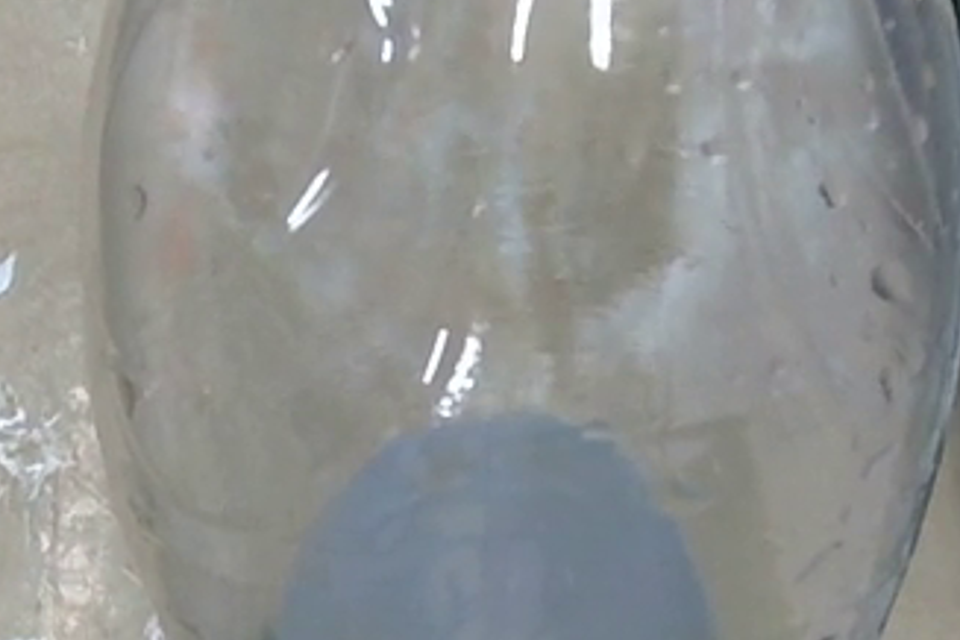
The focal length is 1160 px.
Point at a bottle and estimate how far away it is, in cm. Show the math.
Location: (512, 95)
Opposite edges: (110, 462), (935, 462)
Apparent size = 935 - 110 = 825 px
Real size ≈ 17.1 cm
Depth = focal length * real size / apparent size = 1160 * 17.1 / 825 = 24.0 cm
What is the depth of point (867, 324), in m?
0.243
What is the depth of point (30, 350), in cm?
23.0
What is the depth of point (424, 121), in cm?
22.9
